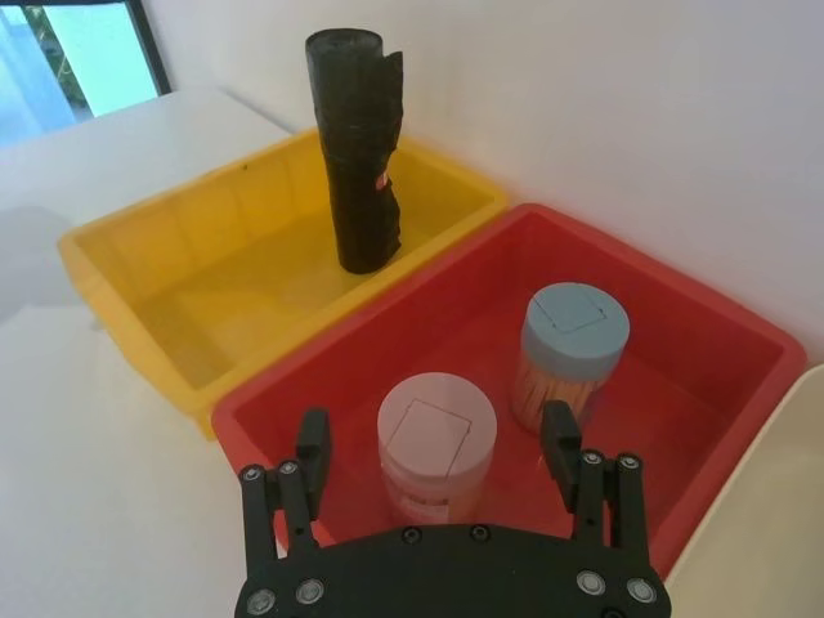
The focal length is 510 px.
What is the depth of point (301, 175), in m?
0.431
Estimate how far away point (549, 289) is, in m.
0.262
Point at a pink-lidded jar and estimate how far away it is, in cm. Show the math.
Location: (435, 470)
Edges: (379, 447), (495, 447)
Size in pixels = 495 - 379 = 116 px
Actual size ≈ 4.6 cm
Distance from the camera = focal length × actual size / size in pixels = 510 × 4.6 / 116 = 20.2 cm
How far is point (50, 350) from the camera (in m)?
0.355
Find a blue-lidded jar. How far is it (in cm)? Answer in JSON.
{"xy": [574, 341], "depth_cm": 24.0}
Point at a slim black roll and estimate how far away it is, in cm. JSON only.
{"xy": [355, 156], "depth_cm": 31.6}
